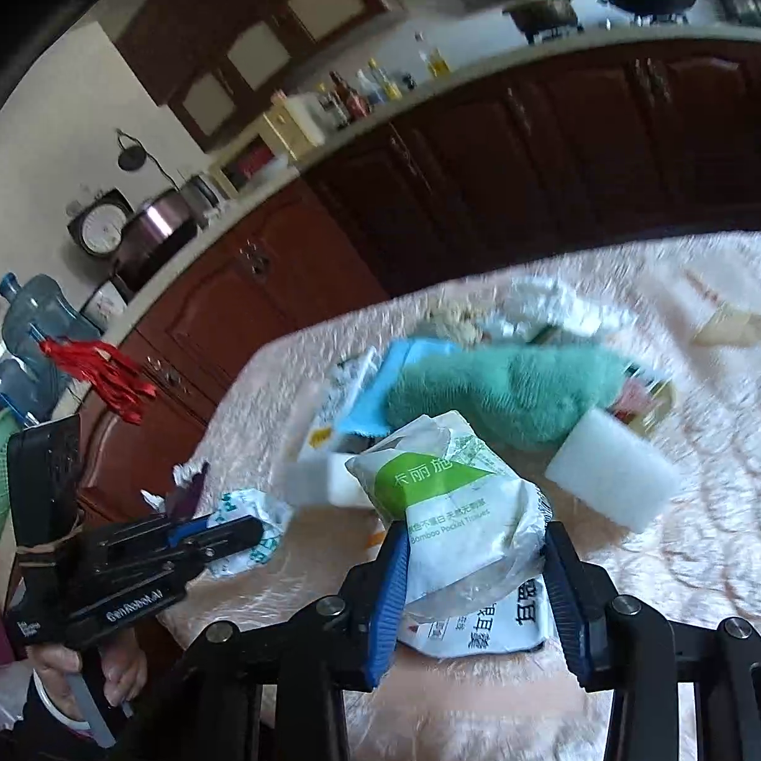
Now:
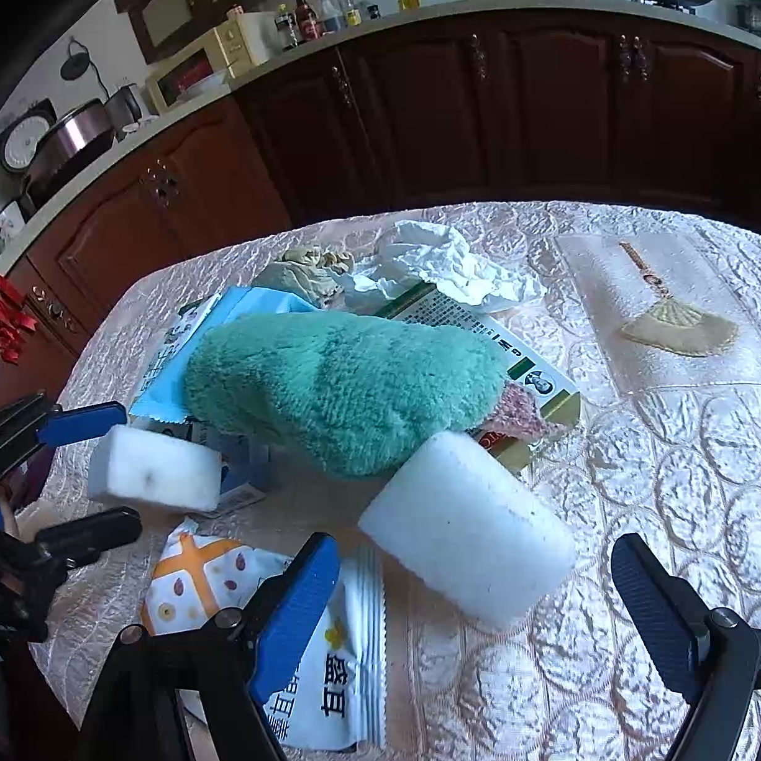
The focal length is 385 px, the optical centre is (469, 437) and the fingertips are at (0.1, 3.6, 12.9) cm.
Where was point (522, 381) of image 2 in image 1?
[633, 377]
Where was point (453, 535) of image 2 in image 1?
[610, 473]
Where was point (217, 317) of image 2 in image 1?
[395, 362]
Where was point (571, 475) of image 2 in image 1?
[675, 440]
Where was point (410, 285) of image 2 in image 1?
[540, 328]
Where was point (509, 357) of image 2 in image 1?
[622, 365]
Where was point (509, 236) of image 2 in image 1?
[600, 281]
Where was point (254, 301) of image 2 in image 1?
[422, 348]
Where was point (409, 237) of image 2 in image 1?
[525, 291]
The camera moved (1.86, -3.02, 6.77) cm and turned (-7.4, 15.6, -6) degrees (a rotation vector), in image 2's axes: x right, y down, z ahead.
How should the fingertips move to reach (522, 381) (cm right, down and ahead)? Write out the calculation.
In image 1: (633, 377)
Lens distortion: small
Corrected for the turn = (633, 377) rotated by (7.4, -15.6, 6) degrees = (530, 343)
Parallax in y = 343 - 381 = -38 px
Pixels from centre = 343 - 437 = -94 px
Depth = (focal length · move down - pixels from centre · move ahead) / parallax = (385 · (-3.02) - (-94) · 6.77) / (-38) = (-1162.7 - (-636.38)) / (-38) = -526.32 / (-38) = 13.9 cm
Right of the camera = (x - centre x) · depth / focal length = (522 - 469) · 13.9 / 385 = 1.9 cm
Down from the camera = (y - centre y) · depth / focal length = (381 - 437) · 13.9 / 385 = -2.0 cm
Offset = (right, down, depth) - fingertips = (1.9, -2.0, 13.9) - (0.1, 3.6, 12.9) = (1.8, -5.6, 1.0) cm
Would the fingertips close on that exact spot? no
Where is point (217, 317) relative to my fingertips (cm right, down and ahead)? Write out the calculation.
In image 1: (395, 362)
Lens distortion: too large to triangulate
Depth by eye ≈ 15.7 cm
Right of the camera ≈ -12.8 cm
Down from the camera ≈ -6.1 cm
Offset = (right, down, depth) - fingertips = (-12.8, -6.1, 15.7) - (0.1, 3.6, 12.9) = (-12.9, -9.7, 2.8) cm
Would the fingertips close on that exact spot? no
